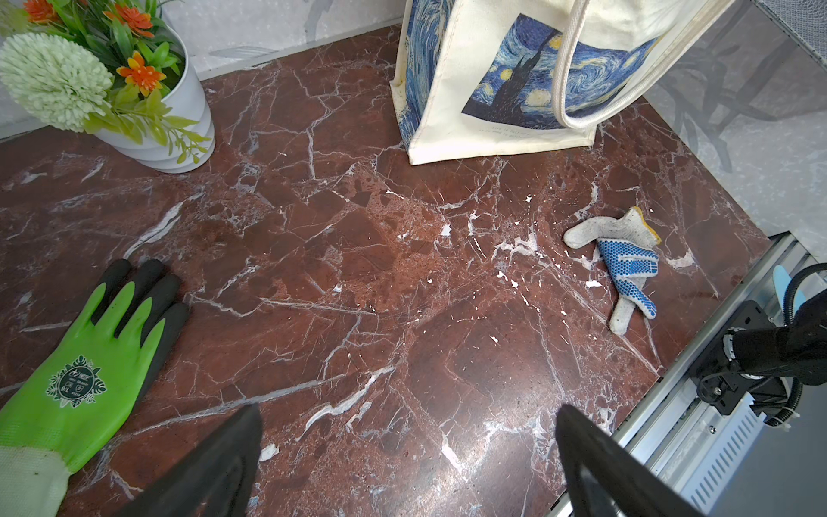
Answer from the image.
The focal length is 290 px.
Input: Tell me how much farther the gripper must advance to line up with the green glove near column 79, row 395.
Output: 13.0 centimetres
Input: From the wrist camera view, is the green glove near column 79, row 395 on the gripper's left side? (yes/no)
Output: yes
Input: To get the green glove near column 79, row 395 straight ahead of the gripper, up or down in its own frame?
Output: down
